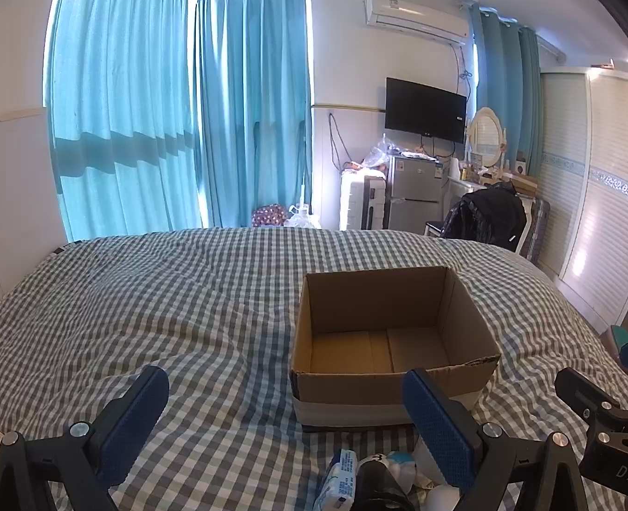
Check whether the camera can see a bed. Yes
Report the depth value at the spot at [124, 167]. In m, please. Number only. 1.09
